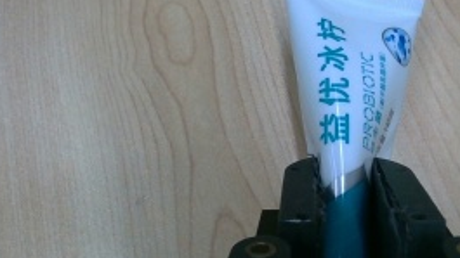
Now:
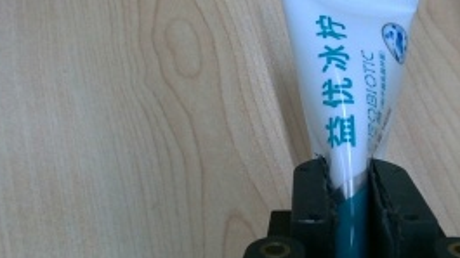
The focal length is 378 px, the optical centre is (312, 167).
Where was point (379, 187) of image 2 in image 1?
[385, 187]
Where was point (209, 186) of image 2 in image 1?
[198, 181]
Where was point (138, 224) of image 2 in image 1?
[120, 221]
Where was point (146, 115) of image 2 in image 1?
[134, 103]
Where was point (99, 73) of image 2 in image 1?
[86, 59]
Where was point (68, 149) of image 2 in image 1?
[50, 139]
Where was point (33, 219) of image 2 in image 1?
[10, 212]
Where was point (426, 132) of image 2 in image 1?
[438, 128]
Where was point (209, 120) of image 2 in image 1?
[200, 110]
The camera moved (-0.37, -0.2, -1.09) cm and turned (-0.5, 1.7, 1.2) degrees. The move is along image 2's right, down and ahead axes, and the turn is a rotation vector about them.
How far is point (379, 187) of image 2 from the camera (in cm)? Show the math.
In image 1: (385, 187)
Lens distortion: small
Without the rotation = (385, 187) rotated by (0.5, -1.7, -1.2) degrees = (374, 182)
Disparity in x = 374 − 379 = -5 px, too small to triangulate
Estimated depth ≈ 9.0 cm
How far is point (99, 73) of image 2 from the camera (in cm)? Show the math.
In image 1: (86, 59)
Lens distortion: small
Without the rotation = (86, 59) rotated by (0.5, -1.7, -1.2) degrees = (68, 58)
Disparity in x = 68 − 99 = -31 px
Pixels from centre = 68 − 312 = -244 px
Depth = (focal length × move right − pixels from centre × move ahead) / disparity = (378 × (-0.37) − (-244) × (-1.09)) / (-31) = (-139.86 − 265.96) / (-31) = -405.82 / (-31) = 13.1 cm
